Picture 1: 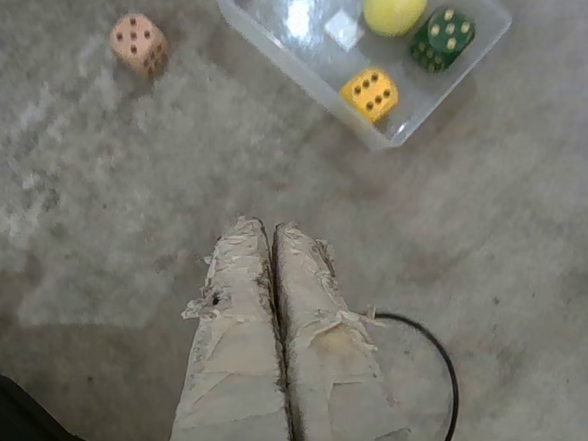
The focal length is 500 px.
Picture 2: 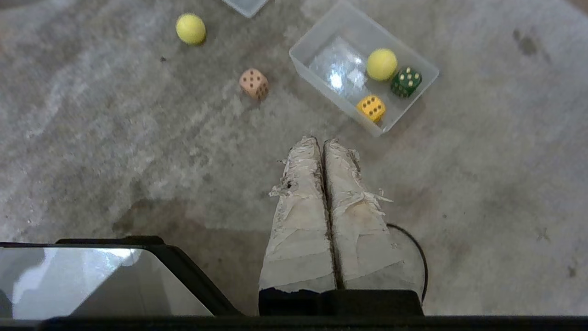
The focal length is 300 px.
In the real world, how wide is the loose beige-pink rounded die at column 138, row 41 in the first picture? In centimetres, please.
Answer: 6.7 centimeters
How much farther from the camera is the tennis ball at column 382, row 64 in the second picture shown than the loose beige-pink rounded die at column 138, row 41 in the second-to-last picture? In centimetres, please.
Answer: 8.2 centimeters
